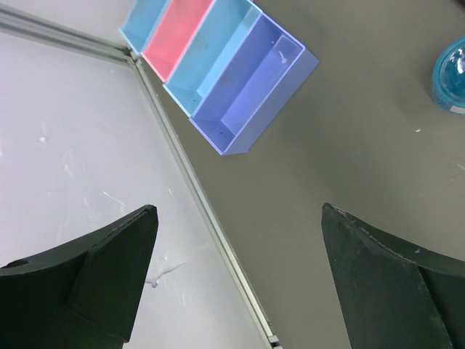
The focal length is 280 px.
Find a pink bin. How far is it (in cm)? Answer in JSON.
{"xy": [179, 23], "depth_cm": 45.3}
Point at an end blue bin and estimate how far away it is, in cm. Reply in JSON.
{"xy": [272, 63], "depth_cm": 40.7}
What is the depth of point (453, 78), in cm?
24.4
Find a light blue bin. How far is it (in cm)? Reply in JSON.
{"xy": [229, 21], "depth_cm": 41.3}
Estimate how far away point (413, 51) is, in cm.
31.7
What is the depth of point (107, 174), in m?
0.46
